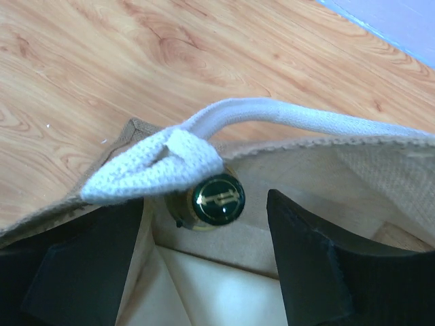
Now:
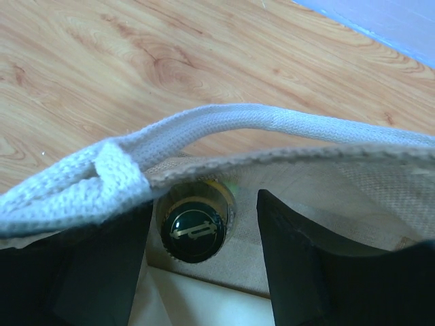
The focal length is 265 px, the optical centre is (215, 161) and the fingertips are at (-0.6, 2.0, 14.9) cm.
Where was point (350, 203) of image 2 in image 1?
[342, 188]
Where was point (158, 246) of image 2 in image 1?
[163, 225]
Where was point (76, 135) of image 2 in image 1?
[81, 109]
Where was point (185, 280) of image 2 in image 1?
[187, 258]
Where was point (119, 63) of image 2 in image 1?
[124, 40]
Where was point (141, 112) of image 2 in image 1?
[146, 89]
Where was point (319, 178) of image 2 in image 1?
[316, 163]
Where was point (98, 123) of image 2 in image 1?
[103, 99]
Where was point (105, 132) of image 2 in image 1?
[110, 107]
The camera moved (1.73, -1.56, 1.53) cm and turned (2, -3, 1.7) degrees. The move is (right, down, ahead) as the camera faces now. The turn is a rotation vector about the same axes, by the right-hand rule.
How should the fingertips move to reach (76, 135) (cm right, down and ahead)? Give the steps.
Same point in image 1: (81, 109)
Lens distortion: small
With the camera's turn undone = (81, 109) rotated by (-2, 3, -1.7) degrees = (97, 123)
Parallax in x = 97 - 76 = 21 px
Pixels from centre = 97 - 215 = -118 px
Depth = (focal length * move right - pixels from centre * move ahead) / parallax = (265 * 1.73 - (-118) * 1.53) / 21 = (458.45 - (-180.54)) / 21 = 638.99 / 21 = 30.4 cm
Right of the camera: about -16.1 cm
Down from the camera: about -3.0 cm
Offset = (right, down, depth) - fingertips = (-16.1, -3.0, 30.4) - (-0.6, 2.0, 14.9) = (-15.5, -5.0, 15.5) cm
Would closing now pinch that exact spot? no
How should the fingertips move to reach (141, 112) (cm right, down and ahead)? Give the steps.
Same point in image 1: (146, 89)
Lens distortion: small
With the camera's turn undone = (146, 89) rotated by (-2, 3, -1.7) degrees = (159, 101)
Parallax in x = 159 - 141 = 18 px
Pixels from centre = 159 - 215 = -56 px
Depth = (focal length * move right - pixels from centre * move ahead) / parallax = (265 * 1.73 - (-56) * 1.53) / 18 = (458.45 - (-85.68)) / 18 = 544.13 / 18 = 30.2 cm
Right of the camera = (x - centre x) * depth / focal length = (141 - 215) * 30.2 / 265 = -8.4 cm
Down from the camera = (y - centre y) * depth / focal length = (112 - 161) * 30.2 / 265 = -5.6 cm
Offset = (right, down, depth) - fingertips = (-8.4, -5.6, 30.2) - (-0.6, 2.0, 14.9) = (-7.8, -7.6, 15.3) cm
Would closing now pinch that exact spot? no
